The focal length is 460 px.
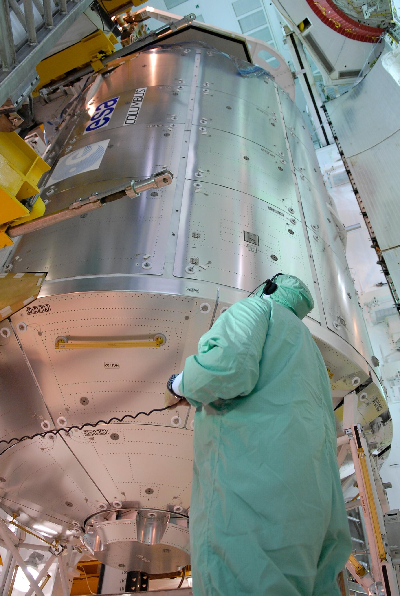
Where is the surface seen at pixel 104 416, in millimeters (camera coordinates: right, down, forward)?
(-667, 826, 3239)

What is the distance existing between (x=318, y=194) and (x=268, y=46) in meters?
2.92

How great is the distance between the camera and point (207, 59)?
212 inches

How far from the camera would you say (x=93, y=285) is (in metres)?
3.13

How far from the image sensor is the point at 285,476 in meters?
1.89

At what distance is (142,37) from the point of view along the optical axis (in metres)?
5.92

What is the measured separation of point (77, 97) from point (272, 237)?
348 centimetres

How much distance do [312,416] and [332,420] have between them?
298 mm

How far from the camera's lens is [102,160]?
4.17 meters

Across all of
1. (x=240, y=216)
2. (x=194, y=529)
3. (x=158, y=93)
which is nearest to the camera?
(x=194, y=529)

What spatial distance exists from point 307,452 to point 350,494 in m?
5.32

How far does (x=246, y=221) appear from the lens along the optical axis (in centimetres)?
374

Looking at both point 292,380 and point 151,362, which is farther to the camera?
point 151,362

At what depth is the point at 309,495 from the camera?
1.90 metres

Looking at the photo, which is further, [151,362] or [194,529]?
[151,362]

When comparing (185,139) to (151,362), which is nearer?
(151,362)

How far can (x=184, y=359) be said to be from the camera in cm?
315

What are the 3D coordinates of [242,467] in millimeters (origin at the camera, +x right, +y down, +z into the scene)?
(179, 706, 1933)

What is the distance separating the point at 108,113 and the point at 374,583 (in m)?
4.76

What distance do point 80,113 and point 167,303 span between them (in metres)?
3.32

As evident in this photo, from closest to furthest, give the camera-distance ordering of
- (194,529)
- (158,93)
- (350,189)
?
(194,529), (158,93), (350,189)

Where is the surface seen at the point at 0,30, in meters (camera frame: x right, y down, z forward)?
(-1.27, -1.70, 2.92)

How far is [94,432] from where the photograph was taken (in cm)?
330
